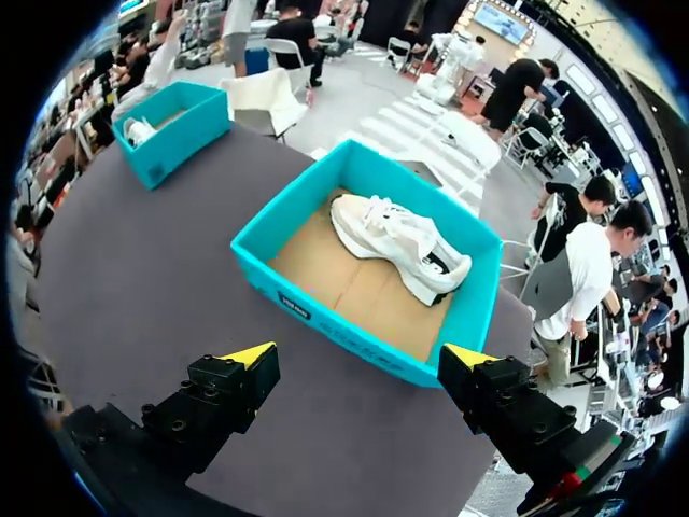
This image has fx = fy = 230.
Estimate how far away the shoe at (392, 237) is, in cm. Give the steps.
Actual size ≈ 27.5 cm
Opposite edges: (336, 198), (460, 284)
Size in the image = √((460 - 336)² + (284 - 198)²) = 151 px
Depth = focal length × actual size / size in the image = 230 × 27.5 / 151 = 41.9 cm
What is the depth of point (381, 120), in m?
2.154
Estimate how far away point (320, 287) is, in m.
0.402
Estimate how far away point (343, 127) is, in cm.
190.0
